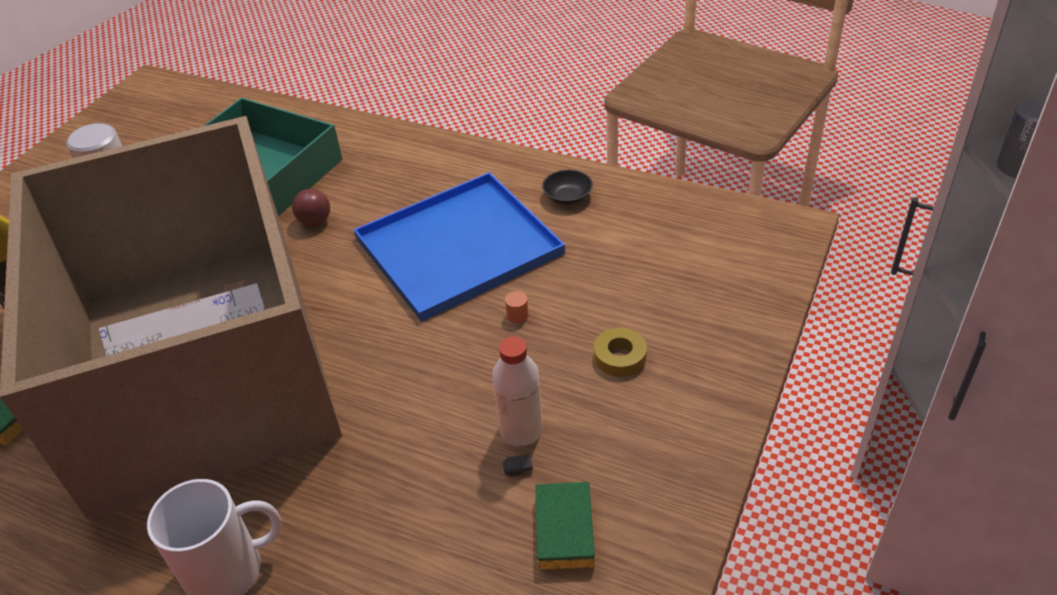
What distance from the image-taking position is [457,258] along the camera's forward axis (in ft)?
4.43

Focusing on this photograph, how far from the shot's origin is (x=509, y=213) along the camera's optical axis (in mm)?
1415

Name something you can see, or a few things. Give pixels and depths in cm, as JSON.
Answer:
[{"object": "bottle", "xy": [517, 393], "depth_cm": 104.0}]

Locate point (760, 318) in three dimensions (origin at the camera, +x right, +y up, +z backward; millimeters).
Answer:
(306, -28, -1232)

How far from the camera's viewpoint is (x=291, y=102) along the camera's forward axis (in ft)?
5.52

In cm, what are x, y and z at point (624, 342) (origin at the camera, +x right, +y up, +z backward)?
(12.4, -5.8, -120.1)

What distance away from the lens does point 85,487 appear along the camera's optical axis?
40.79 inches

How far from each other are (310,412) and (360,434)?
0.246 feet

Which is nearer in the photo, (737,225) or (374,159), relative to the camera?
(737,225)

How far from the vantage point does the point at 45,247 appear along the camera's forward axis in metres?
1.19

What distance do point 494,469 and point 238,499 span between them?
0.30m

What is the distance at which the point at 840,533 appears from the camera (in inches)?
73.71

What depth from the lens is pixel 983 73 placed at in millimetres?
1286

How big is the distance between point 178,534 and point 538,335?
498 millimetres

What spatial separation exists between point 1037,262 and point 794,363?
40.57 inches

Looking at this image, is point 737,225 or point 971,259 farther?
point 971,259

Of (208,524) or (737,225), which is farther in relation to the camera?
(737,225)

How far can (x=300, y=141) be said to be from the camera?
61.77 inches
